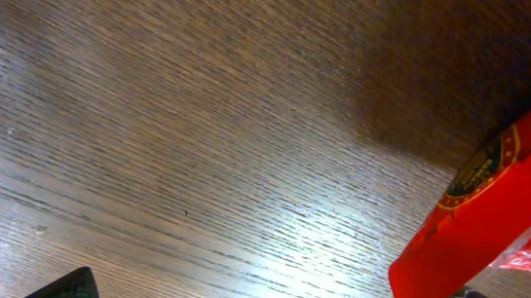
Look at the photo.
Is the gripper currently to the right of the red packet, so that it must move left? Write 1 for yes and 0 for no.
0
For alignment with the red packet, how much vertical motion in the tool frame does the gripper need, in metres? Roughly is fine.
0.03 m up
